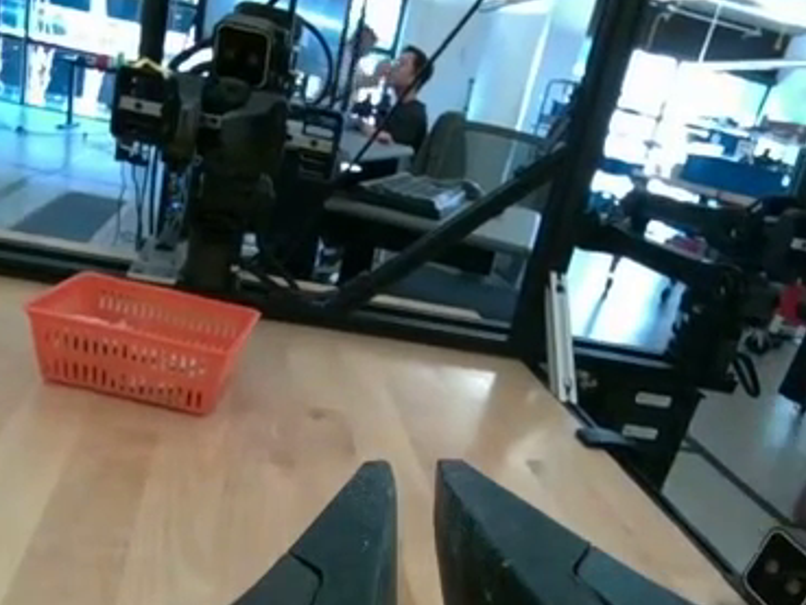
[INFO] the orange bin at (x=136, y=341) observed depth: 48.3 centimeters
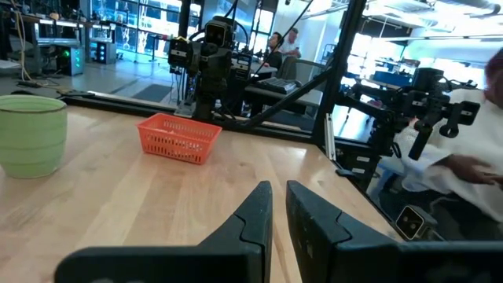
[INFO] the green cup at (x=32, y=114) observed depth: 32.4 centimeters
